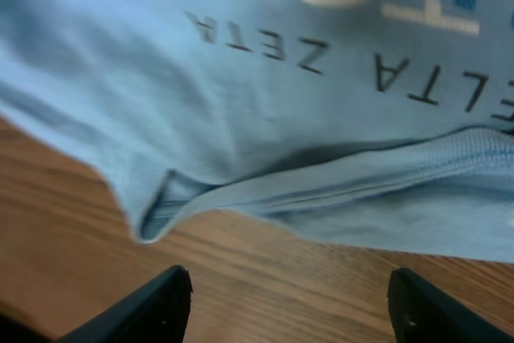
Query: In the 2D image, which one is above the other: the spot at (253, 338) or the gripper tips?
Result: The gripper tips.
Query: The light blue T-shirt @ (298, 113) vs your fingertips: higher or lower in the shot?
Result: Higher.
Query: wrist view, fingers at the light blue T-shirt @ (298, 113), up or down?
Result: Up.
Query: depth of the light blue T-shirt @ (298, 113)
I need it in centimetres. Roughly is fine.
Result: 14 cm.
